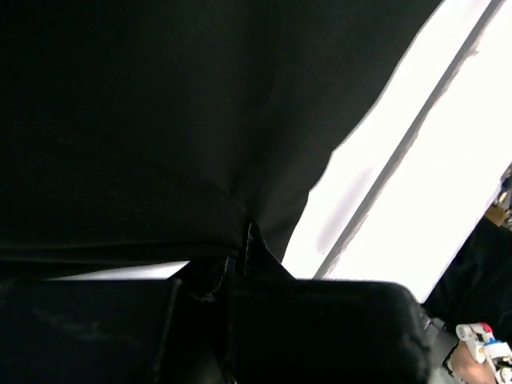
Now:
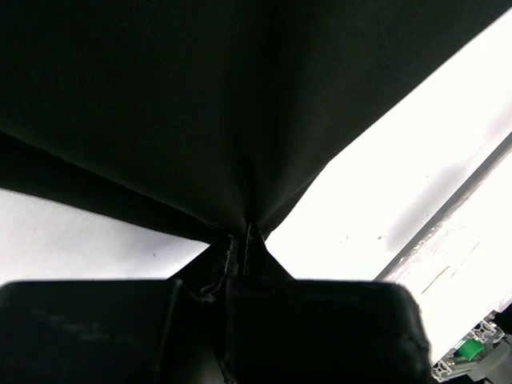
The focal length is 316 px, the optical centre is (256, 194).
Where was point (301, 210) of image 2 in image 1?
hidden
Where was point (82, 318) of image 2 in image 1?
on the gripper
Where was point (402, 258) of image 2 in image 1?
hidden
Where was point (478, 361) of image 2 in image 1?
hidden
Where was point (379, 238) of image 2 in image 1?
hidden
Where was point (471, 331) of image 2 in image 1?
hidden
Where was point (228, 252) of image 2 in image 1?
on the gripper
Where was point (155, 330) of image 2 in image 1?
on the gripper
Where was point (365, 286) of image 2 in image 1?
on the gripper
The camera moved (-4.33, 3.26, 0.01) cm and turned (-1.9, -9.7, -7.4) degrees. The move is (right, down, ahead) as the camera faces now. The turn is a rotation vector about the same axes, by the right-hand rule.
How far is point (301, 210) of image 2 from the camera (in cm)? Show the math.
In image 1: hidden, so can't triangulate
Estimated depth ≈ 17.6 cm
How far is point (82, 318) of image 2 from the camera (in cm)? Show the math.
In image 1: it moves with the camera, so can't triangulate
Estimated depth ≈ 3.2 cm
